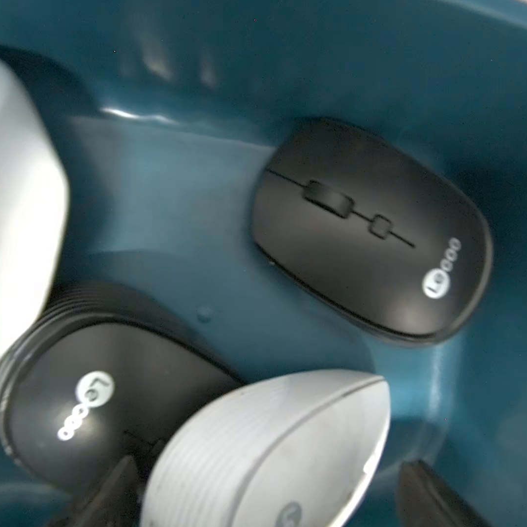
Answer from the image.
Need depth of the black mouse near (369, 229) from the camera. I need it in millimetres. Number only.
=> 109
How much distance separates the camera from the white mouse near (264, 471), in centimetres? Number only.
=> 7.9
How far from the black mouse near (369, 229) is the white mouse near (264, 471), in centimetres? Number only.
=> 7.4
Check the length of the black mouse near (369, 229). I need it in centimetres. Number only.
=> 8.5
